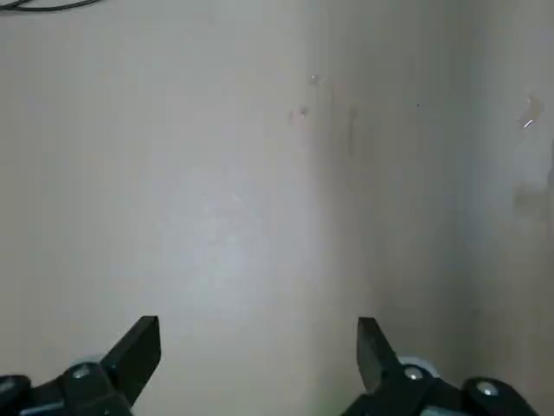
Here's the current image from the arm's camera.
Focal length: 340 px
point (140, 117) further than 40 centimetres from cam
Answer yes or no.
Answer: Yes.
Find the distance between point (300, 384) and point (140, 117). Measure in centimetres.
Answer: 55.0 centimetres.
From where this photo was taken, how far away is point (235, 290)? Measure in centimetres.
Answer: 59.4 centimetres.
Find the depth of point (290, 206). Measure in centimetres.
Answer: 57.3 centimetres.
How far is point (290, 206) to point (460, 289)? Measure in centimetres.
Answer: 33.4 centimetres.
